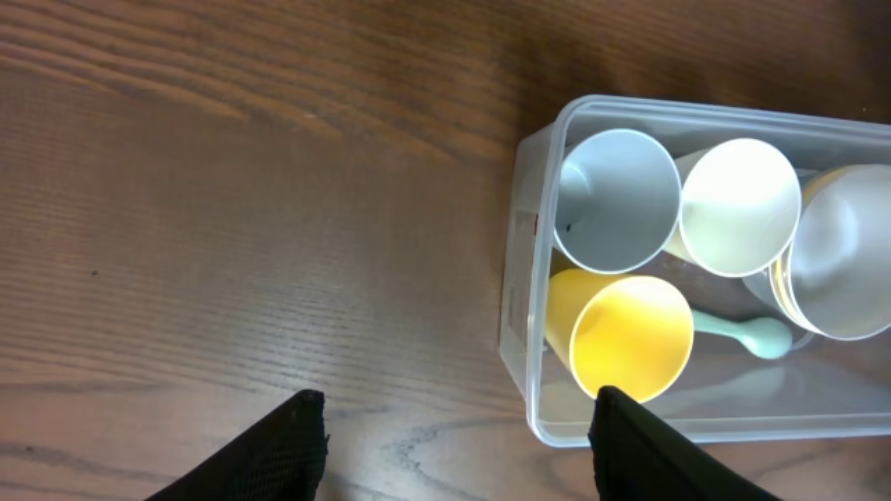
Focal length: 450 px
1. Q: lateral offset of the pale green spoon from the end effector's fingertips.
About 25.4 cm to the right, I think.
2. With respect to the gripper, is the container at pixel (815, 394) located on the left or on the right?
Confirmed: right.
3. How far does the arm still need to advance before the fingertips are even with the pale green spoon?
I'd say 22.8 cm.
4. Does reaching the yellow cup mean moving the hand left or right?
Should be right.
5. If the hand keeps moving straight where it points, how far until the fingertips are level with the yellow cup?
About 18.0 cm, forward only.
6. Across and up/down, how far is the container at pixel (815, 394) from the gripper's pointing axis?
It's 29.2 cm to the right and 18.8 cm down in the gripper's frame.
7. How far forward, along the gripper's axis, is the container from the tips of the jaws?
Roughly 20.0 cm ahead of the tips.
